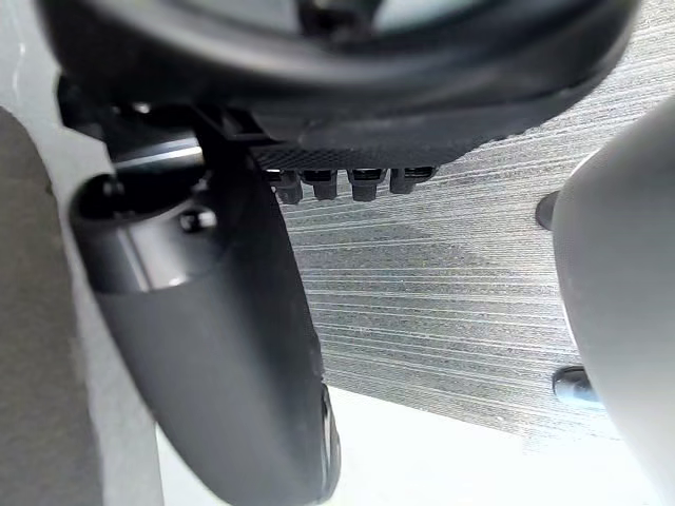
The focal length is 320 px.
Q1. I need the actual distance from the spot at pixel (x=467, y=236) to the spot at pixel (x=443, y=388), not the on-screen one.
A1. around 329 mm

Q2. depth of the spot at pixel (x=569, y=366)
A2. around 561 mm

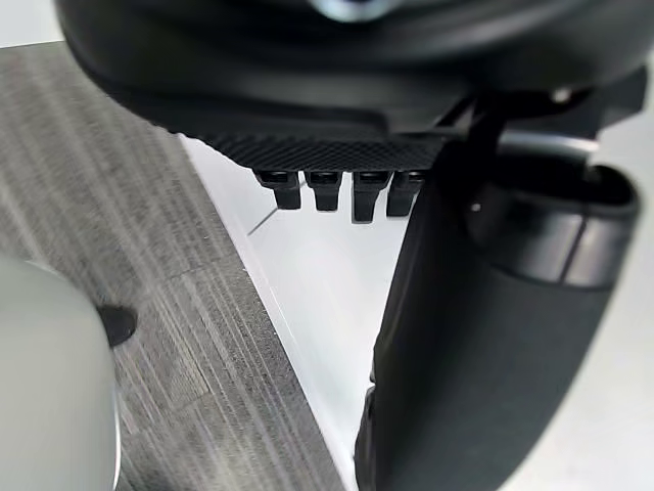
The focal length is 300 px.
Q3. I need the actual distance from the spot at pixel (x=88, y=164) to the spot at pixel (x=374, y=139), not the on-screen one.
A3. around 653 mm

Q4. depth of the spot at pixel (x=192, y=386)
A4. around 544 mm

